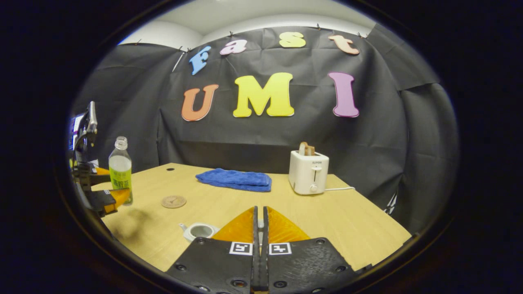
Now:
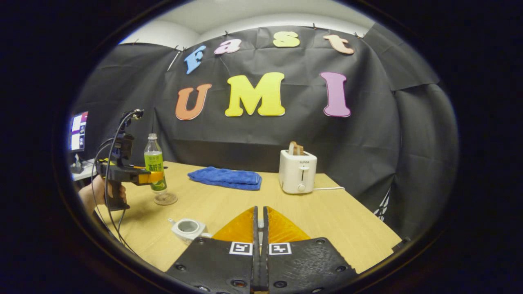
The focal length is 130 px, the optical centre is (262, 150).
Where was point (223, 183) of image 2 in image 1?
[233, 184]
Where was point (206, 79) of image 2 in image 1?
[213, 80]
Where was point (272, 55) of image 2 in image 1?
[279, 56]
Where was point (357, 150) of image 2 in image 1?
[366, 150]
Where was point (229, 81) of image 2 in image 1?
[236, 81]
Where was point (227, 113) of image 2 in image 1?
[235, 114]
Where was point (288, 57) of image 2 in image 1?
[295, 57]
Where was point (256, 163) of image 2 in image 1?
[266, 164]
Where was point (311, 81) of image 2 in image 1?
[319, 81]
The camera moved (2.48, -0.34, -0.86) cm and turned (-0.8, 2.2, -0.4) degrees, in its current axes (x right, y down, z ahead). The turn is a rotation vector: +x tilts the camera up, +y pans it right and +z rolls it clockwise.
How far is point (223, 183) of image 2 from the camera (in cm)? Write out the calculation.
In image 1: (233, 184)
Lens distortion: too large to triangulate
Depth ≈ 55.3 cm
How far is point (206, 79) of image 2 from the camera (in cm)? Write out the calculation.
In image 1: (213, 80)
Lens distortion: too large to triangulate
Depth ≈ 77.0 cm
